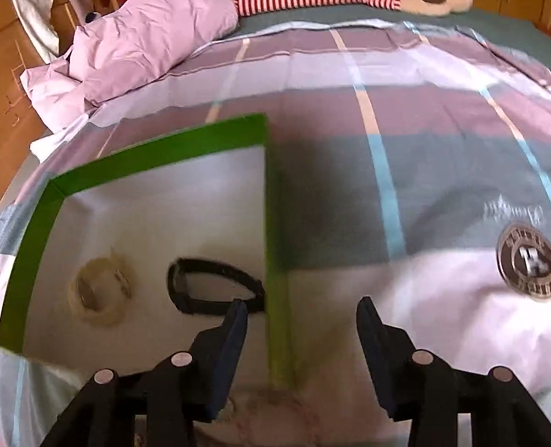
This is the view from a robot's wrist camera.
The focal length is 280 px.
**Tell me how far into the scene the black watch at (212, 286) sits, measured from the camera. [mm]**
around 221 millimetres

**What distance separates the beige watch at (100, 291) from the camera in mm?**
around 237 millimetres

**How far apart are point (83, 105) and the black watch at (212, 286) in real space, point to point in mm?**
around 490 millimetres

